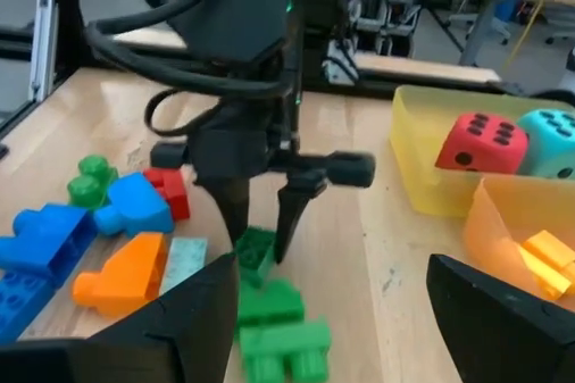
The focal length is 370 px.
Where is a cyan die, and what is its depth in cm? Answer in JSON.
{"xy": [566, 147], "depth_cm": 39.9}
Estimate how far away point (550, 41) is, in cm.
356.2
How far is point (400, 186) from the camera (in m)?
0.440
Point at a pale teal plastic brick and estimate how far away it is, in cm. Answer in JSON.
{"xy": [188, 250], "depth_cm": 32.7}
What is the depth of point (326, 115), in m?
0.543
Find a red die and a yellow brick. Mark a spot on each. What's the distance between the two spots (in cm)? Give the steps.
Red die: pixel (485, 143), depth ~ 38.0 cm
Yellow brick: pixel (548, 249), depth ~ 34.2 cm
Difference in the image plane ~ 11.2 cm
Depth difference = 38.0 - 34.2 = 3.8 cm
Distance = sqrt(difference in the image plane**2 + depth difference**2) = sqrt(11.2**2 + 3.8**2) = 11.8 cm
